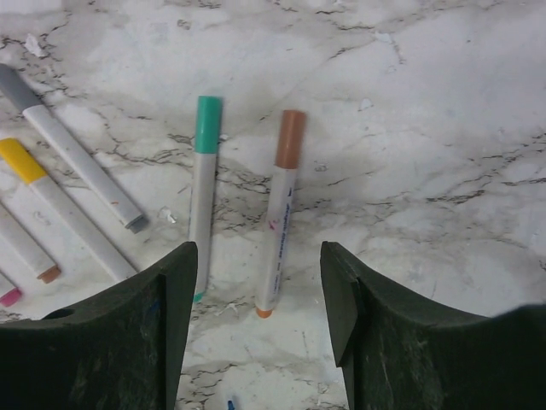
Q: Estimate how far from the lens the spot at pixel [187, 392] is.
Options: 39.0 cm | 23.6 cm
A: 23.6 cm
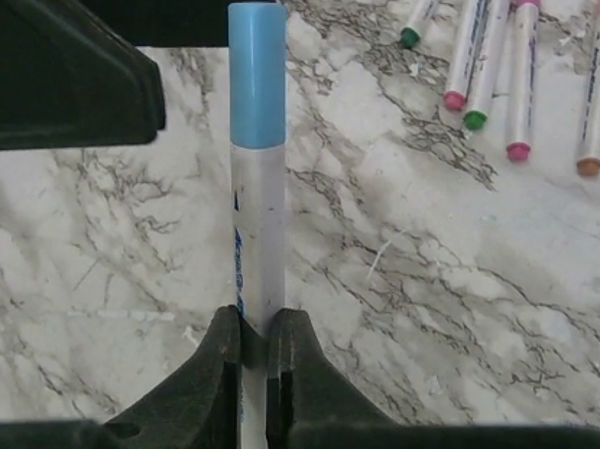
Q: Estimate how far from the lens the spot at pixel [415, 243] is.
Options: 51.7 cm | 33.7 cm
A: 33.7 cm
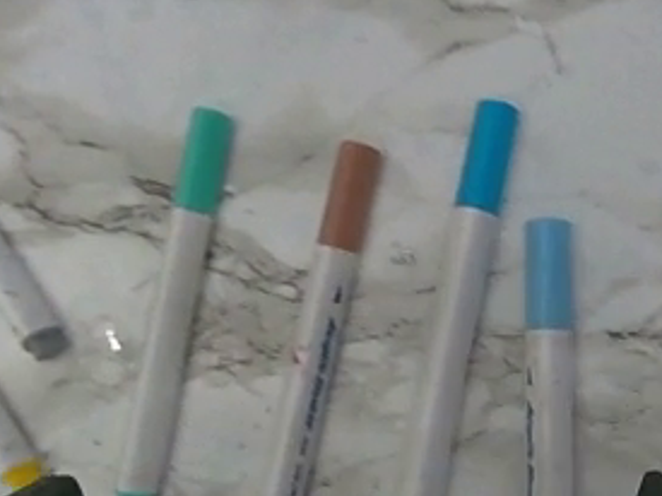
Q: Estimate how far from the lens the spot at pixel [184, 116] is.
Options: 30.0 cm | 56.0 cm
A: 30.0 cm
